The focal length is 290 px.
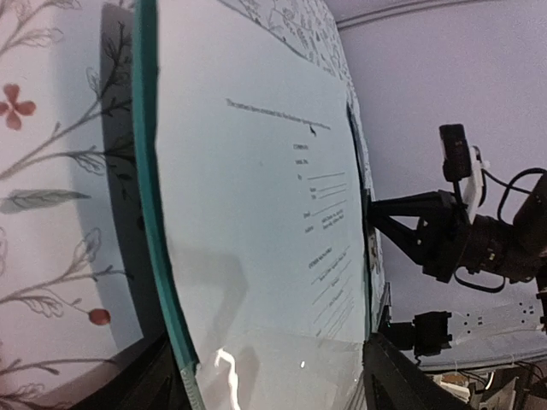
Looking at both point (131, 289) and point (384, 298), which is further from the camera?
point (384, 298)

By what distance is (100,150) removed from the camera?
0.277 feet

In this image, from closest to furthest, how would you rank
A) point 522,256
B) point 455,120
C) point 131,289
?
1. point 131,289
2. point 522,256
3. point 455,120

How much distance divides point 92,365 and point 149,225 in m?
0.05

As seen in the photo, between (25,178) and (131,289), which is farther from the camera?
(131,289)

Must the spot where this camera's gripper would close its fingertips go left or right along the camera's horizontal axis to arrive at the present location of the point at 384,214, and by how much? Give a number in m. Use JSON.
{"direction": "right", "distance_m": 0.118}

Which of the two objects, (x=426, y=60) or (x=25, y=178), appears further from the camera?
(x=426, y=60)

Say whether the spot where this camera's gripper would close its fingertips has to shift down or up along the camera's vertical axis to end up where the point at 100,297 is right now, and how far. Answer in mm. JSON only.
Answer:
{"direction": "up", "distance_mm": 22}

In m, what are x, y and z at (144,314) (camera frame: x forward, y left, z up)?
(0.091, 0.045, -0.040)

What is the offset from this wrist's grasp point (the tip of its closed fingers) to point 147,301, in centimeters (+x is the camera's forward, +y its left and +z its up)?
(0.1, 4.4, 1.6)

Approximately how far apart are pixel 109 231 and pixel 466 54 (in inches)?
33.26

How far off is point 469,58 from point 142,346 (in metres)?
0.86

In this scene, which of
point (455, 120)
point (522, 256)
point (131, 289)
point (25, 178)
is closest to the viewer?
point (25, 178)

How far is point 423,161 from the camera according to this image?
0.67 metres

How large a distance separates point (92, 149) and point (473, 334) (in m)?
0.61

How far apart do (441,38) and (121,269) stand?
0.85m

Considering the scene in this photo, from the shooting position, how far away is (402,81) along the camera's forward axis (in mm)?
667

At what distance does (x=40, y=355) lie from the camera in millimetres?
54

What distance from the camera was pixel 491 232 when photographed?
9.16 inches

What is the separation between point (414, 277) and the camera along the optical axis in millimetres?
715

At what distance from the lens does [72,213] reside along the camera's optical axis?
0.07 metres

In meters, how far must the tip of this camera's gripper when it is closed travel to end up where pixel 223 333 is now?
0.03

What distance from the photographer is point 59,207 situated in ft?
0.23

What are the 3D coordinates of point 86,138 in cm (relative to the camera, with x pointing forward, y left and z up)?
(8.0, 5.9, 2.0)

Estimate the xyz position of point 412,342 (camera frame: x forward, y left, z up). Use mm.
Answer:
(497, -288, -288)

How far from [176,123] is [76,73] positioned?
41mm

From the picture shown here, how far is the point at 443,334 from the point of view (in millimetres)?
453
